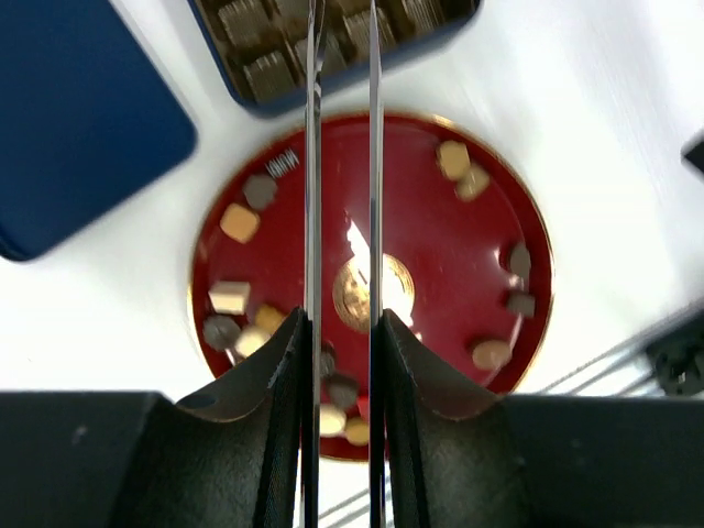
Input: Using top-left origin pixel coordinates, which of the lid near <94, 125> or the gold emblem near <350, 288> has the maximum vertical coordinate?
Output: The gold emblem.
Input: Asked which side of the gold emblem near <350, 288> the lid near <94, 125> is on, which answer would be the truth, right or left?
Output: Left.
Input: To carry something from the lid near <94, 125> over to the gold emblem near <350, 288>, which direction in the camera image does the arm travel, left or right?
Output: Right.
